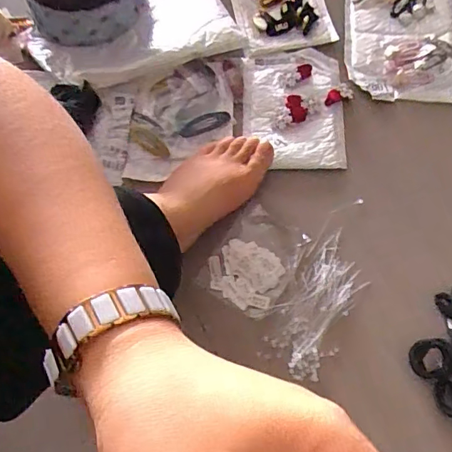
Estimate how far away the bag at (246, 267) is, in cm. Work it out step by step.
Endpoints: (282, 223), (228, 303)
Actual size ≈ 10.4 cm
Size in the image = √((282 - 228)² + (303 - 223)²) = 97 px
Focal length ≈ 480 px
Distance = focal length × actual size / size in the image = 480 × 10.4 / 97 = 51.5 cm
